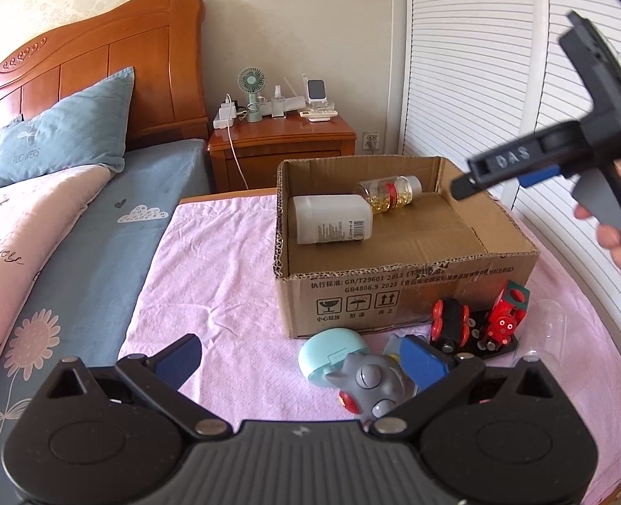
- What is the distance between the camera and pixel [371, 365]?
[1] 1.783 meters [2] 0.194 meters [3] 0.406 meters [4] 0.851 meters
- 2
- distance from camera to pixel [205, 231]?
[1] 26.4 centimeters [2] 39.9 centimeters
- 2
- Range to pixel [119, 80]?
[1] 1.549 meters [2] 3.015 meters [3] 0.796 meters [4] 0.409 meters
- 3
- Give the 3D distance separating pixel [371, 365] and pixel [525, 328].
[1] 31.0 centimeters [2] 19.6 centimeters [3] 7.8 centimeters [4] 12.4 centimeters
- 2
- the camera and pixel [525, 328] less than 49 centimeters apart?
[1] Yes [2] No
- 1
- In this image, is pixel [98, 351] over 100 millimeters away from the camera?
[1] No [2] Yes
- 2
